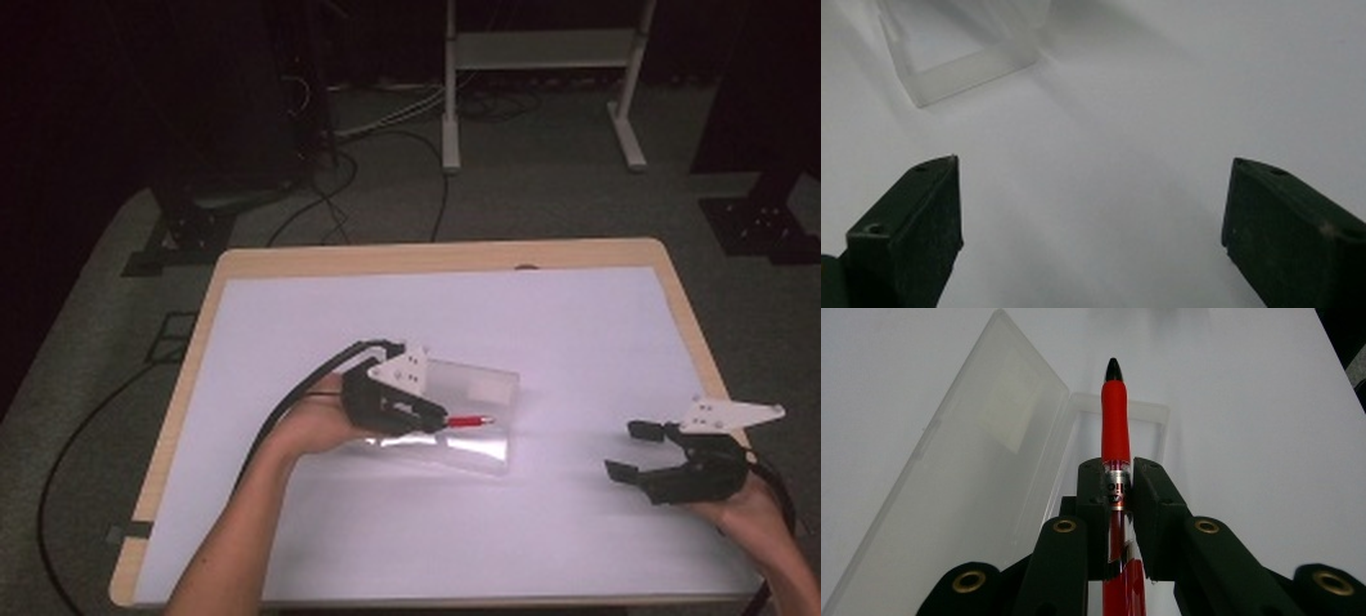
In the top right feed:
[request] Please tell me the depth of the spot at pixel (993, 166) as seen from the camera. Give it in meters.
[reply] Approximately 0.176 m.
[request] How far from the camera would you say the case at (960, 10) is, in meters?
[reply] I'd say 0.257 m.
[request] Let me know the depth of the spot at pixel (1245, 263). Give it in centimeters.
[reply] 9.8 cm, roughly.
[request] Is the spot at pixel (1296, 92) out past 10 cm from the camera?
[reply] yes
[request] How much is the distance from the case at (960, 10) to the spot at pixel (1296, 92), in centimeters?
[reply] ~19.8 cm
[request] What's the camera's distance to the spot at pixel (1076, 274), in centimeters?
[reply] The depth is 14.3 cm.
